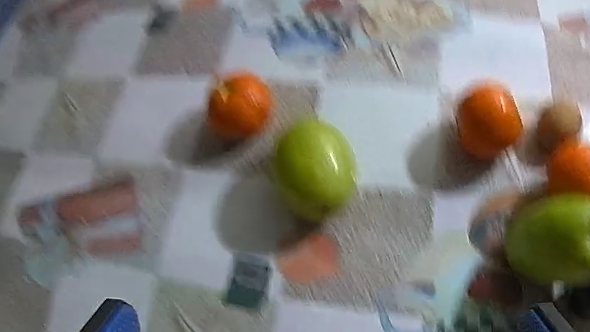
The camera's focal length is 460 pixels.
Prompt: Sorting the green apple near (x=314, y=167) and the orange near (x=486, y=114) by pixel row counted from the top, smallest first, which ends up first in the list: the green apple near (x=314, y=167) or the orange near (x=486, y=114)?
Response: The orange

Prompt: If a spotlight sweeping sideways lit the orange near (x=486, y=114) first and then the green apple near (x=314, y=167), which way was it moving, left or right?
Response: Left

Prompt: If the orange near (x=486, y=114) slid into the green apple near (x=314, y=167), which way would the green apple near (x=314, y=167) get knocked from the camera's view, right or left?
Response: Left

